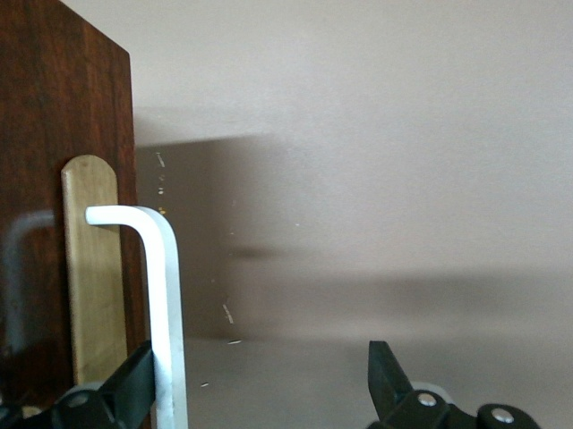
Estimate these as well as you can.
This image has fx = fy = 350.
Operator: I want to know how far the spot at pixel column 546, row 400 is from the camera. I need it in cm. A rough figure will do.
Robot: approximately 25cm
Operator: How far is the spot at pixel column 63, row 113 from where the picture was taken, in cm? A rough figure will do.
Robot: approximately 15cm
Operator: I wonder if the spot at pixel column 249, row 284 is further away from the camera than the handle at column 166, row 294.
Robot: yep
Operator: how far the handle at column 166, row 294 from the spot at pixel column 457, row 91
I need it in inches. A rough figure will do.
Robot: approximately 10in
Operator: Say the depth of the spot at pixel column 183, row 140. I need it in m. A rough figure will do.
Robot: approximately 0.29m
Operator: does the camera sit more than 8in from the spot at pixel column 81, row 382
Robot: nope
